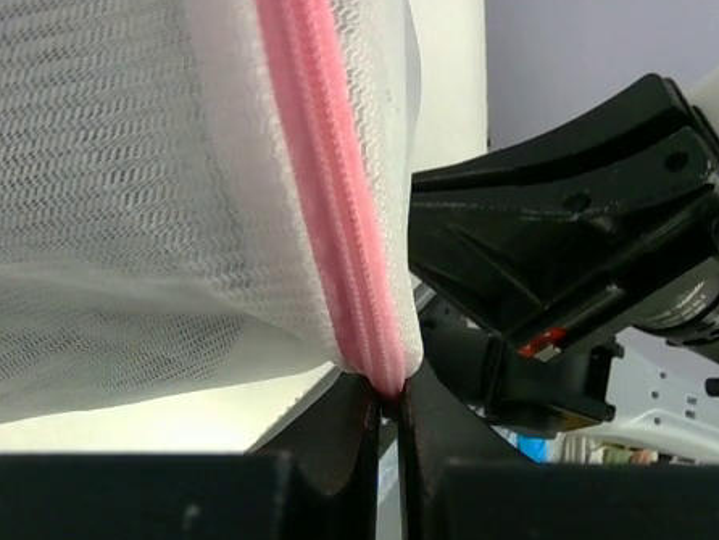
Need the farther of the point at 305,165 and the point at 244,386 from the camera.
Answer:
the point at 244,386
Need the farther of the point at 145,411 and the point at 674,519 from the camera.
Answer:
the point at 145,411
Need the farther of the point at 128,379 and the point at 337,197 from the camera.
Answer:
the point at 128,379
the camera and the point at 426,431 less than 40 millimeters apart?
Answer:
no
What distance is there between the point at 244,386 and the point at 145,411 in mm?
Answer:
65 millimeters
